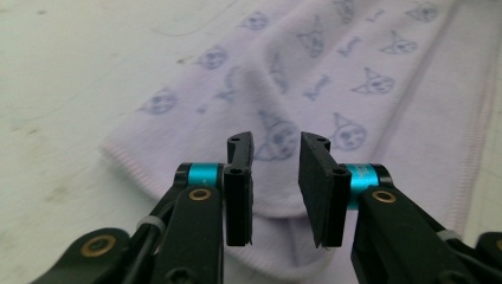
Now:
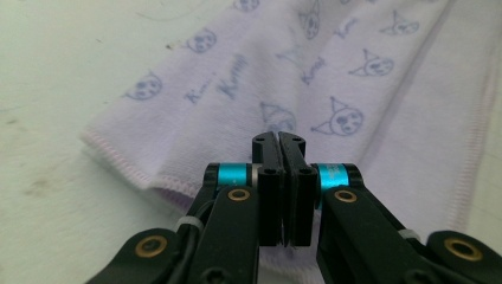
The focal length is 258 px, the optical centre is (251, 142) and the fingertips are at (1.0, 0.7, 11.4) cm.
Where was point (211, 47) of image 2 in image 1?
[222, 64]
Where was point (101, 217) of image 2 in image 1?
[117, 223]
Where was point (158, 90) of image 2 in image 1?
[172, 104]
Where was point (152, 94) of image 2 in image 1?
[167, 108]
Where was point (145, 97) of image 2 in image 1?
[160, 111]
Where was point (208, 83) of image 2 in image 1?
[219, 98]
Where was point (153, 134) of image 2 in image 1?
[168, 146]
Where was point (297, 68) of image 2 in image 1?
[303, 84]
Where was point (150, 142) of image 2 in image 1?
[165, 154]
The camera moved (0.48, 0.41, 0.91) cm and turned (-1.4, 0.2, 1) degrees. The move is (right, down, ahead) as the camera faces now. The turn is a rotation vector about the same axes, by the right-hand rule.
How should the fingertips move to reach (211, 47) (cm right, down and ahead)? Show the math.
In image 1: (222, 64)
Lens distortion: small, but the point shifts too little to triangulate reliably
Depth ~ 18.6 cm
Right of the camera = (x - centre x) * depth / focal length = (211 - 251) * 18.6 / 258 = -2.9 cm
Down from the camera = (y - centre y) * depth / focal length = (47 - 142) * 18.6 / 258 = -6.8 cm
Offset = (right, down, depth) - fingertips = (-2.9, -6.8, 18.6) - (1.0, 0.7, 11.4) = (-3.9, -7.5, 7.2) cm
Between the fingers? no
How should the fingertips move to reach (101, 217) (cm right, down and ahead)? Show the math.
In image 1: (117, 223)
Lens distortion: small
Corrected for the turn = (117, 223) rotated by (1.4, -0.2, -1) degrees = (118, 219)
Parallax in x = 118 - 101 = 17 px
Pixels from centre = 118 - 251 = -133 px
Depth = (focal length * move right - pixels from centre * move ahead) / parallax = (258 * 0.48 - (-133) * 0.91) / 17 = (123.84 - (-121.03)) / 17 = 244.87 / 17 = 14.4 cm
Right of the camera = (x - centre x) * depth / focal length = (101 - 251) * 14.4 / 258 = -8.4 cm
Down from the camera = (y - centre y) * depth / focal length = (217 - 142) * 14.4 / 258 = 4.2 cm
Offset = (right, down, depth) - fingertips = (-8.4, 4.2, 14.4) - (1.0, 0.7, 11.4) = (-9.4, 3.5, 3.0) cm
Between the fingers? no
